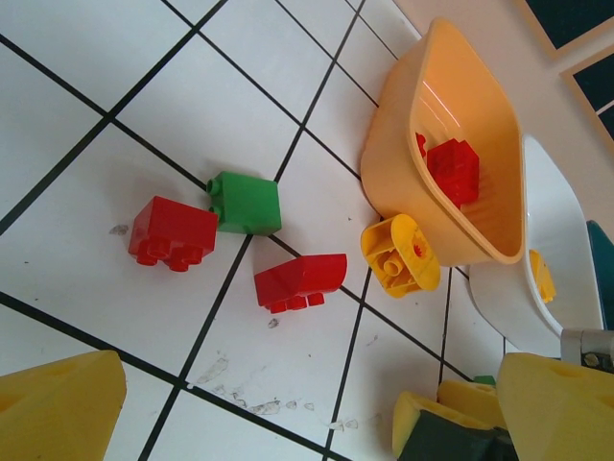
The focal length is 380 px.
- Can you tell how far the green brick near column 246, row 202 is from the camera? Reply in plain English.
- The camera is separated from the green brick near column 246, row 202 by 21.9 centimetres.
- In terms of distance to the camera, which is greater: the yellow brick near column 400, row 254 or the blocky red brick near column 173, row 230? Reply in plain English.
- Measured from the camera, the farther of the yellow brick near column 400, row 254 and the blocky red brick near column 173, row 230 is the yellow brick.
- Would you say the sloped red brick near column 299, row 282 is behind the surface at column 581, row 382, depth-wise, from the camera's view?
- yep
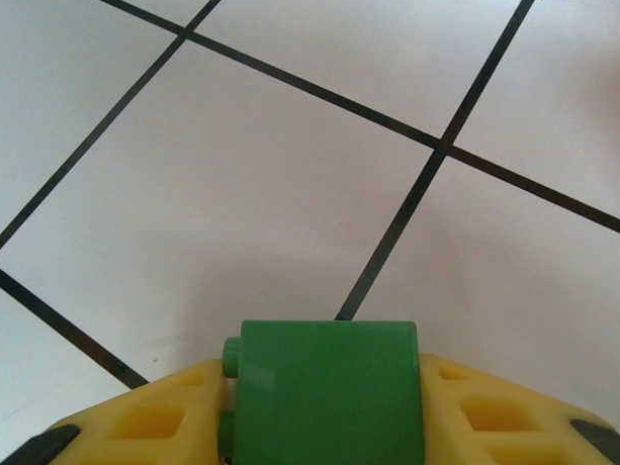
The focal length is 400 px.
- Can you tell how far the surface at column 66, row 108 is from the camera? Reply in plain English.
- The camera is separated from the surface at column 66, row 108 by 13.5 centimetres.
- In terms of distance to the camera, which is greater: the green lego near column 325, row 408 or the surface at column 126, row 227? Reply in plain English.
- Measured from the camera, the farther of the green lego near column 325, row 408 and the surface at column 126, row 227 is the surface at column 126, row 227.
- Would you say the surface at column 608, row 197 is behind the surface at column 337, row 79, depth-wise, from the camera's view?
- nope
